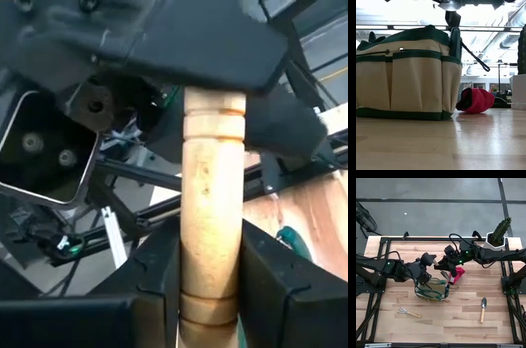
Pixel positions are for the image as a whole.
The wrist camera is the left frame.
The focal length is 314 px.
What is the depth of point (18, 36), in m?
0.093
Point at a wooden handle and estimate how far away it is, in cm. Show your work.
Position in the image: (208, 289)
Opposite edges: (181, 217), (242, 219)
Size in pixels = √((242 − 181)² + (219 − 217)²) = 61 px
Real size ≈ 1.7 cm
Distance = focal length × real size ÷ size in pixels = 314 × 1.7 ÷ 61 = 8.8 cm
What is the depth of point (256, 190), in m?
0.572
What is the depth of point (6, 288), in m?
2.173
